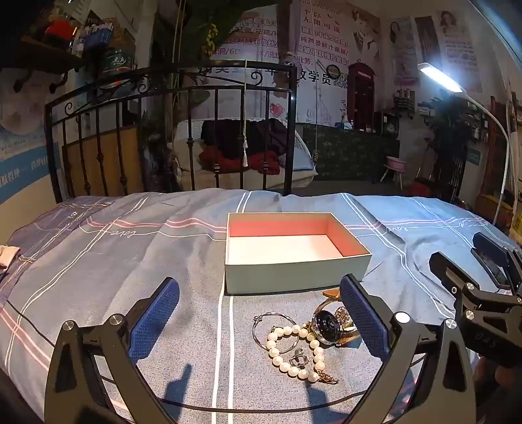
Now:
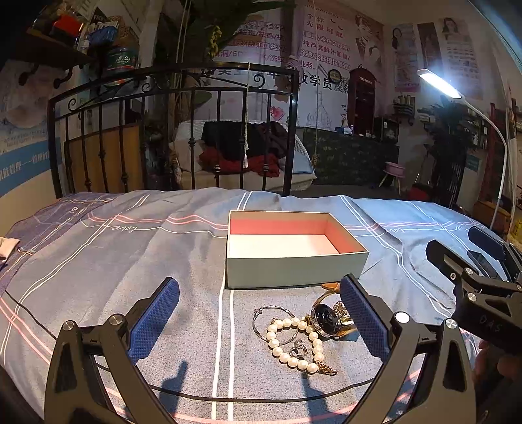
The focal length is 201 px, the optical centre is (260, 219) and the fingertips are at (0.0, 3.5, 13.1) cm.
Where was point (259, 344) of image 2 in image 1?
[259, 353]
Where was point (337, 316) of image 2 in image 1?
[339, 322]
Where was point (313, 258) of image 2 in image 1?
[314, 263]
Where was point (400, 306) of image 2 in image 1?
[401, 307]
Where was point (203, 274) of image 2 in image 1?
[202, 280]
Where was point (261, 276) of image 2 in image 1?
[261, 282]
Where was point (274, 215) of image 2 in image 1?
[274, 216]
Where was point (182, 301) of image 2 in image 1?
[181, 307]
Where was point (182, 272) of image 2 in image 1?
[180, 278]
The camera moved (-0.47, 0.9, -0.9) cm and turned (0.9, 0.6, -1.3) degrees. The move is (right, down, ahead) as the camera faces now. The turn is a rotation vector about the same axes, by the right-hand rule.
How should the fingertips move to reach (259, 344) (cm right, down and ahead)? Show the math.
In image 1: (259, 353)
Lens distortion: too large to triangulate
Depth by eye ≈ 17.1 cm
Right of the camera ≈ -0.1 cm
Down from the camera ≈ 12.3 cm
Offset = (right, down, depth) - fingertips = (-0.1, 12.3, 17.1) - (0.0, 3.5, 13.1) = (-0.1, 8.8, 4.0) cm
Would closing now pinch that exact spot? no
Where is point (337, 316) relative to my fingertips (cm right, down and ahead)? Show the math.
In image 1: (339, 322)
Lens distortion: too large to triangulate
Depth by eye ≈ 18.7 cm
Right of the camera ≈ 8.3 cm
Down from the camera ≈ 10.4 cm
Offset = (right, down, depth) - fingertips = (8.3, 10.4, 18.7) - (0.0, 3.5, 13.1) = (8.3, 6.9, 5.6) cm
Would closing now pinch that exact spot? no
